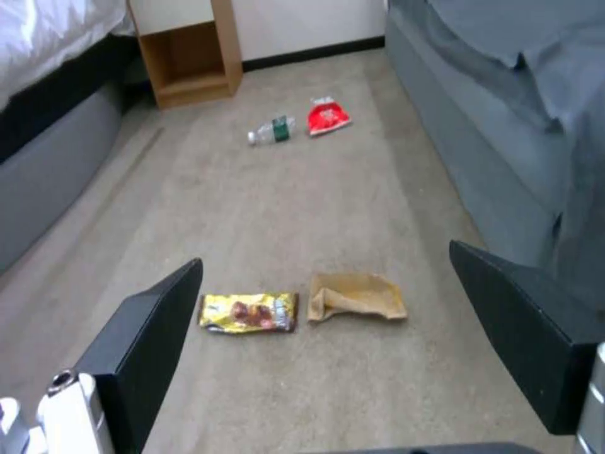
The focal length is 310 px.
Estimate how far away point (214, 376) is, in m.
0.554
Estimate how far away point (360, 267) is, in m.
0.675
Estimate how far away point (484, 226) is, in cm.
64.9
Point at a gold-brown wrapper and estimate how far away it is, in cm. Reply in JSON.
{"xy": [248, 311], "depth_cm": 62.3}
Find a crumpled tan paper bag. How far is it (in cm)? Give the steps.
Location: (356, 296)
Endpoints: (309, 297), (401, 295)
Apparent size = sqrt((401 - 309)**2 + (297 - 295)**2) = 92 px
Actual size ~ 16.6 cm
Depth = focal length * actual size / apparent size = 310 * 16.6 / 92 = 55.9 cm
